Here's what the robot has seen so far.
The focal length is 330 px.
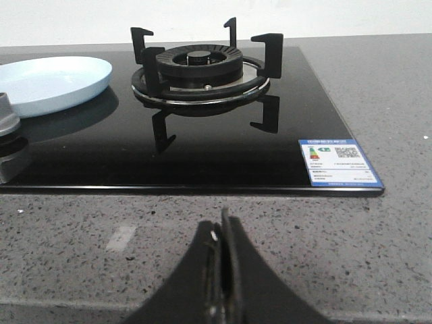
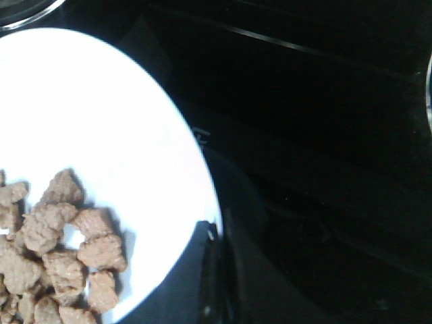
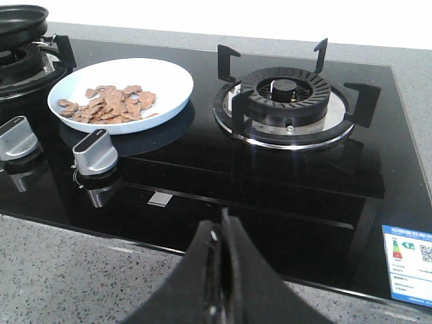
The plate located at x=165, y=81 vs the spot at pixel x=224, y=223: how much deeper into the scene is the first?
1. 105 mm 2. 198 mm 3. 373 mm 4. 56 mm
3
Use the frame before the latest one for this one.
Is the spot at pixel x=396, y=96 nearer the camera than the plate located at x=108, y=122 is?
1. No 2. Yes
1
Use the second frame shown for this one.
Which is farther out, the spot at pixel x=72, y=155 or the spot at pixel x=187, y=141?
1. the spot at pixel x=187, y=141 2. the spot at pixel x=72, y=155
2
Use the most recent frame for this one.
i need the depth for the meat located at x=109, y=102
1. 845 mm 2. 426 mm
2
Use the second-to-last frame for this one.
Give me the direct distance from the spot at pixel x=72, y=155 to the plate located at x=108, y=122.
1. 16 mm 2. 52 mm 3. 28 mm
3
